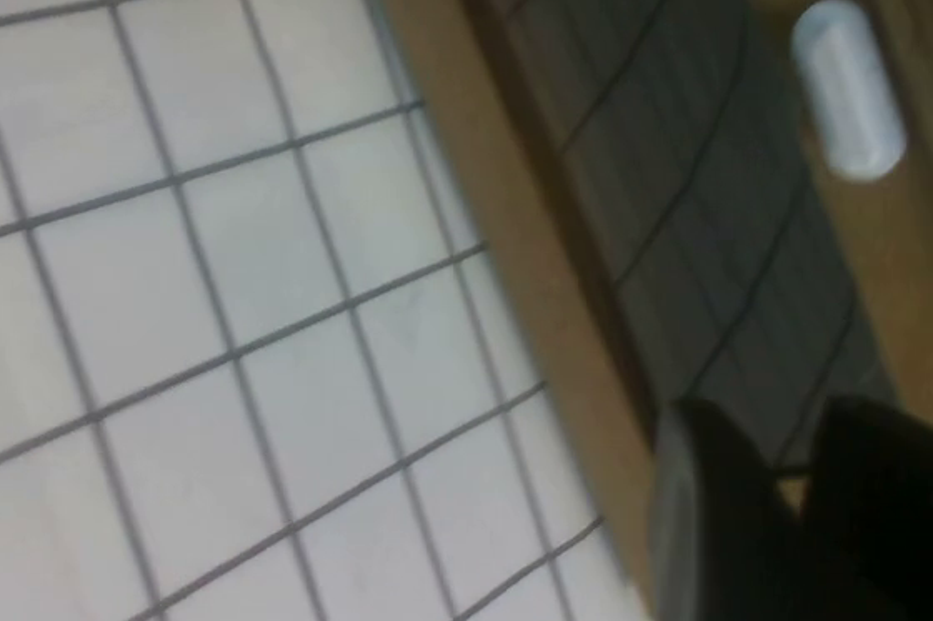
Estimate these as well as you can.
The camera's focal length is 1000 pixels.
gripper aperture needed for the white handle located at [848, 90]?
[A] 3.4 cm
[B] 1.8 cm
B
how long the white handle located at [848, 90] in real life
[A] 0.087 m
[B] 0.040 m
B
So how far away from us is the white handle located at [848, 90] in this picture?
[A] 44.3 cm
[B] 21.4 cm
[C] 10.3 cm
B
